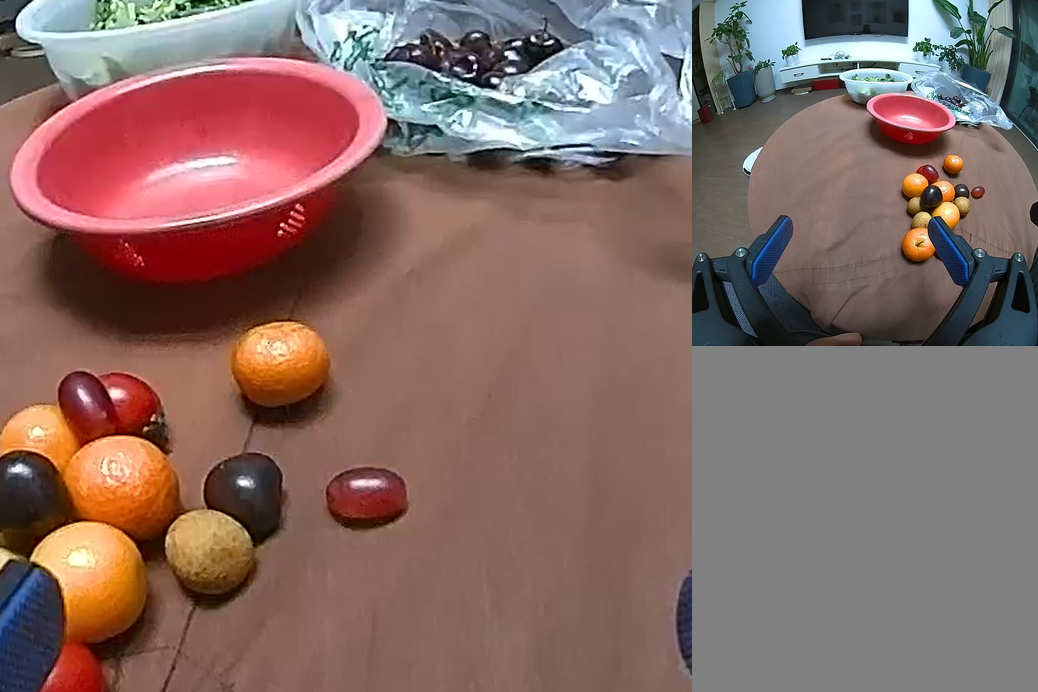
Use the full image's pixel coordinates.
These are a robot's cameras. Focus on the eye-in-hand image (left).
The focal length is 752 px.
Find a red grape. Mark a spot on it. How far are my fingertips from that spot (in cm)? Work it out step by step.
Where the fingertips would meet: at (374, 557), depth ≈ 12.9 cm
Red grape: at (367, 495), depth ≈ 24.6 cm
Forward = object depth - fingertip depth = 24.6 - 12.9 = 11.7 cm
Right of the fingertips ≈ -0.2 cm
Down from the fingertips ≈ 1.1 cm
Straight-line distance = √(forward² + right² + down²) = √(11.7² + (-0.2)² + 1.1²) = 11.8 cm
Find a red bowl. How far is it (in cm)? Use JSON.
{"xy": [196, 165], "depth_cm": 43.4}
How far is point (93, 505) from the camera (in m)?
0.22
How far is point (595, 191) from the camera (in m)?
0.41
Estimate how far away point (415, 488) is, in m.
0.26
